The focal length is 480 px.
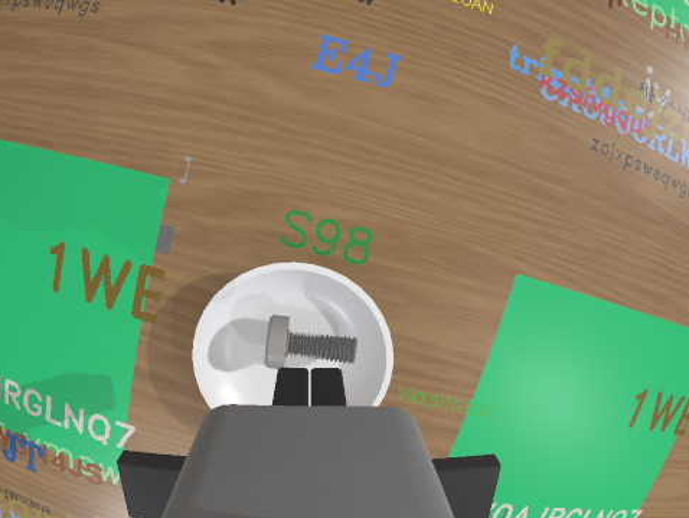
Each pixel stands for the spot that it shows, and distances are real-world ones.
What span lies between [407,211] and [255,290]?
0.075 metres

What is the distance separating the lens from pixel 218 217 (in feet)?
0.670

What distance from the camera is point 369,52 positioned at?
198 millimetres

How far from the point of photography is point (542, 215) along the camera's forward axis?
214mm

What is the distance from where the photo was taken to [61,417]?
0.214 metres

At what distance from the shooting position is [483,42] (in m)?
0.200

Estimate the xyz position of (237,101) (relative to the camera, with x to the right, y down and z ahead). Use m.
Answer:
(-0.047, -0.069, 0.197)

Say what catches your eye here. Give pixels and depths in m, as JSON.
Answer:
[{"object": "bowl", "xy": [310, 310], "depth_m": 0.209}, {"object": "bolt", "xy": [309, 345], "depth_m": 0.194}]

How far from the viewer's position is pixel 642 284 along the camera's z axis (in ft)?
0.735

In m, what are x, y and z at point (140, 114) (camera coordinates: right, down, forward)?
(-0.092, -0.066, 0.195)

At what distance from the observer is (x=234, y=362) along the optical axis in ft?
0.690

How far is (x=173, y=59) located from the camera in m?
0.192

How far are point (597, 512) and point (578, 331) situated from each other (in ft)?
0.441
